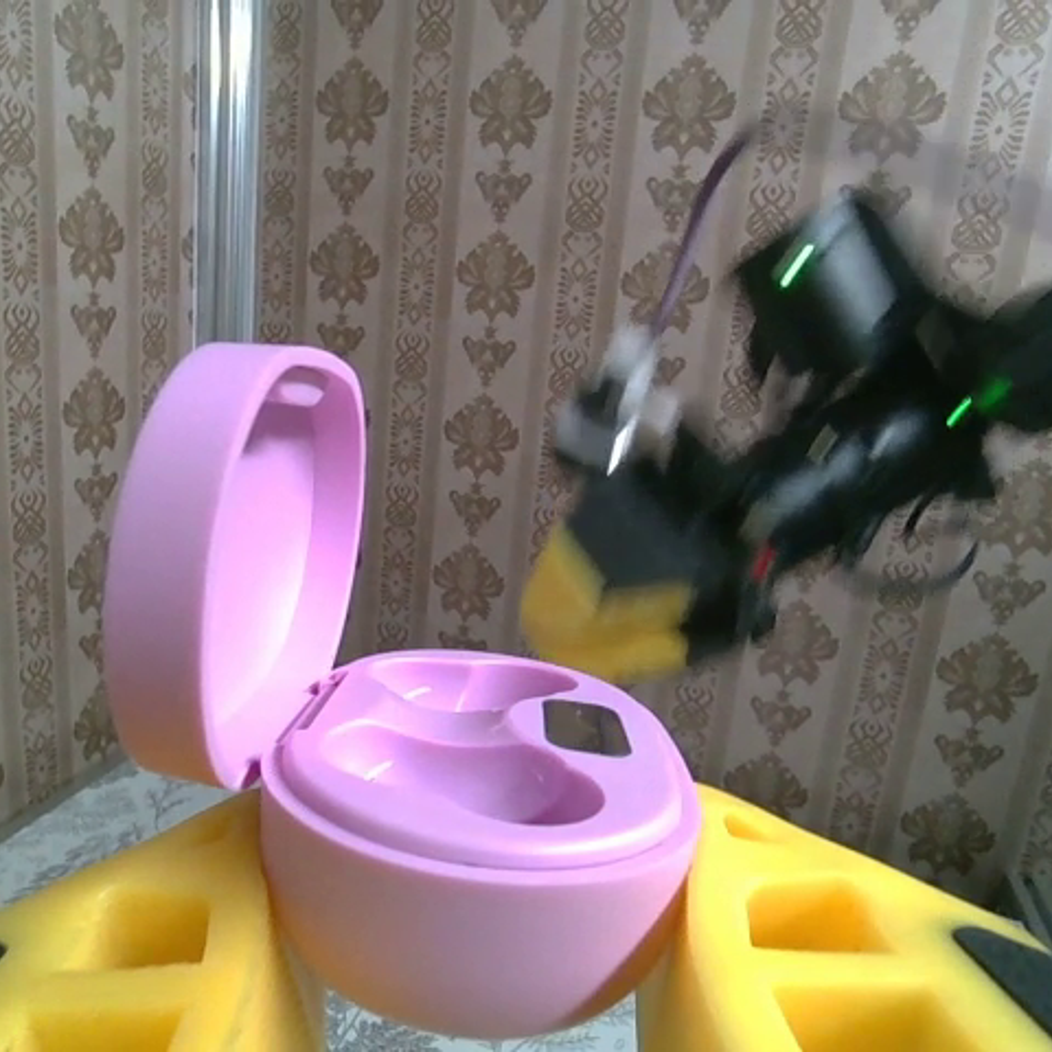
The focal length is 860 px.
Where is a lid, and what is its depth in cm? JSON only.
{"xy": [196, 608], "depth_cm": 6.1}
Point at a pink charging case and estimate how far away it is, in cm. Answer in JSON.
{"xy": [478, 875], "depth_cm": 6.1}
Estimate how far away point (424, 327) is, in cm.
74.5
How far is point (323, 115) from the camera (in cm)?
74.0
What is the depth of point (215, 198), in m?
0.758
